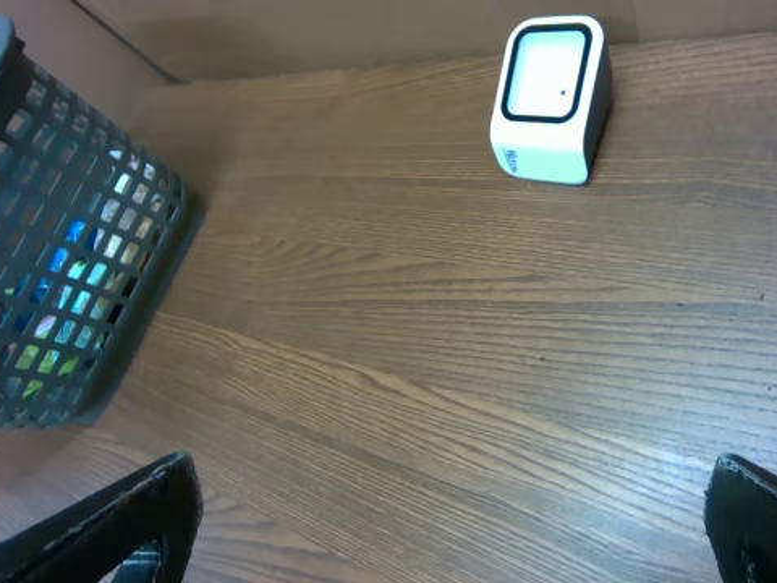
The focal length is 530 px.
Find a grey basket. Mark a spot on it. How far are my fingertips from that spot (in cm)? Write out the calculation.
Where the fingertips would meet: pixel (449, 481), depth ≈ 9.5 cm
Grey basket: pixel (68, 217), depth ≈ 56.6 cm
Forward = object depth − fingertip depth = 56.6 − 9.5 = 47.1 cm
Right of the fingertips ≈ -41.5 cm
Down from the fingertips ≈ -11.2 cm
Total distance = √(forward² + right² + down²) = √(47.1² + (-41.5)² + (-11.2)²) = 63.8 cm
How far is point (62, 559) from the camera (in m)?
0.06
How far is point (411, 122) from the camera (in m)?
0.61
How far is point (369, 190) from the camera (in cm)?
60.2
